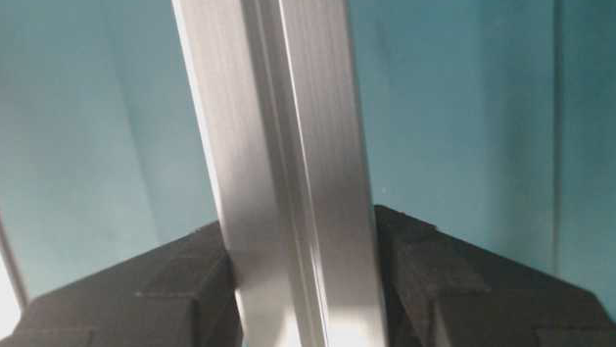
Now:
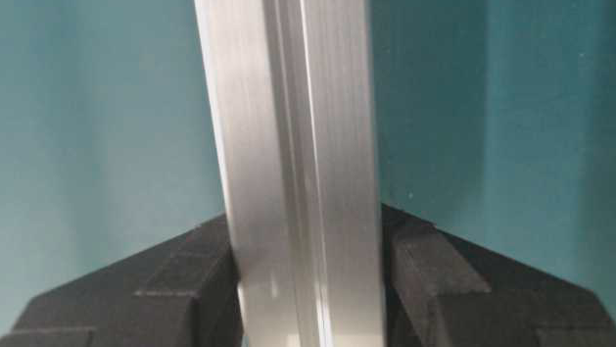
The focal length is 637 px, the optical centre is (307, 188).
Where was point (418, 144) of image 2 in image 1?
[396, 30]
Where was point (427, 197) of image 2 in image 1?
[403, 61]
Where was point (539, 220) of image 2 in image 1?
[467, 70]
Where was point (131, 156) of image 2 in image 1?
hidden
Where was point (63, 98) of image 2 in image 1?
hidden
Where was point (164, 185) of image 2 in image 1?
hidden
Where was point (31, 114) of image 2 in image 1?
hidden
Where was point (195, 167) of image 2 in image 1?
hidden
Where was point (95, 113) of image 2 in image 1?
hidden
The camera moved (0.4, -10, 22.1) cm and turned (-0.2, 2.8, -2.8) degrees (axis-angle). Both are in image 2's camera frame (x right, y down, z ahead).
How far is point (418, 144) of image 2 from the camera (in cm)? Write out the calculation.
In image 1: (396, 30)
Lens distortion: small
Corrected for the turn = (396, 30) rotated by (0.2, -2.8, 2.8) degrees = (372, 32)
Disparity in y = 32 - 144 = -112 px
Pixels from centre = 32 - 188 = -156 px
Depth = (focal length × move down - pixels from centre × move ahead) / disparity = (637 × (-10) - (-156) × 22.1) / (-112) = (-6370 - (-3447.6)) / (-112) = -2922.4 / (-112) = 26.1 cm
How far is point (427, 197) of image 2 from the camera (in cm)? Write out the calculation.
In image 1: (403, 61)
Lens distortion: small
Corrected for the turn = (403, 61) rotated by (0.2, -2.8, 2.8) degrees = (378, 64)
Disparity in y = 64 - 197 = -133 px
Pixels from centre = 64 - 188 = -124 px
Depth = (focal length × move down - pixels from centre × move ahead) / disparity = (637 × (-10) - (-124) × 22.1) / (-133) = (-6370 - (-2740.4)) / (-133) = -3629.6 / (-133) = 27.3 cm
